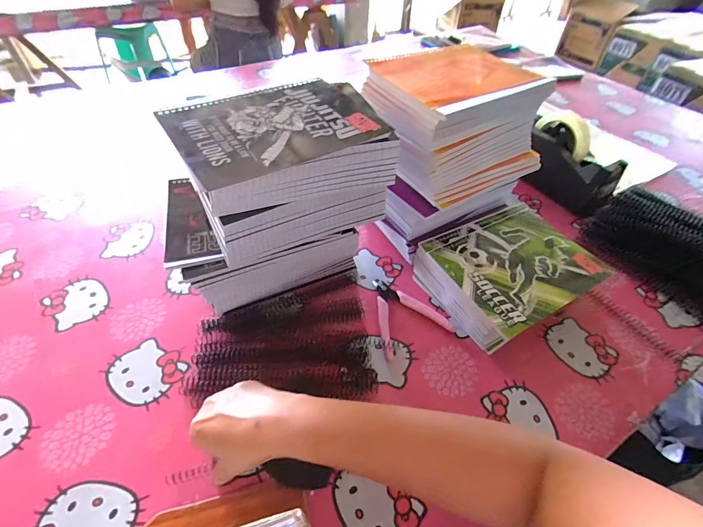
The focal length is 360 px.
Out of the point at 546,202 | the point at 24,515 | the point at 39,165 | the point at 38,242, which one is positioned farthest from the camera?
the point at 39,165

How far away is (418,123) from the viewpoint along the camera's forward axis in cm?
41.7

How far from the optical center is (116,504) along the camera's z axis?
33.5 cm

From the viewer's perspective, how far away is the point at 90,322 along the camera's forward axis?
46.4cm

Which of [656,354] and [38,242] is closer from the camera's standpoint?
[656,354]

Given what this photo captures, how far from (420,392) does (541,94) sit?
40.3 centimetres

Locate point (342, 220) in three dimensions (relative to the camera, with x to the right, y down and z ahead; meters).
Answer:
(-0.011, -0.051, 0.428)

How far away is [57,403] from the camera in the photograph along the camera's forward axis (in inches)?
15.51

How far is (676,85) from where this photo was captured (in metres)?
1.447

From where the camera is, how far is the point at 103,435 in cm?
37.5

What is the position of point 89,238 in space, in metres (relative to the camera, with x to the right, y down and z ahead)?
(-0.412, -0.040, 0.562)

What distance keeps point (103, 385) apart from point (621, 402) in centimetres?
59.6

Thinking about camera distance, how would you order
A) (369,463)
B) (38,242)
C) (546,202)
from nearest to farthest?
(369,463) → (38,242) → (546,202)

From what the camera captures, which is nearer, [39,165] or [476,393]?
[476,393]

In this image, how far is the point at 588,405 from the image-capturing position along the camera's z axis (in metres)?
0.411

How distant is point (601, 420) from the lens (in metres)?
0.403

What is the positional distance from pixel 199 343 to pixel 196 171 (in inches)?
8.88

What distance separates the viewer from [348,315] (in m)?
0.478

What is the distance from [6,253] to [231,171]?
0.482 meters

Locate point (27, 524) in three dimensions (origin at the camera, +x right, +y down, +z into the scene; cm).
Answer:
(-29.3, 23.5, 32.2)

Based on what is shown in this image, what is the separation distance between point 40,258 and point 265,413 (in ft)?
1.558

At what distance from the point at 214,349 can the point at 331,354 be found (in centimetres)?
14.2
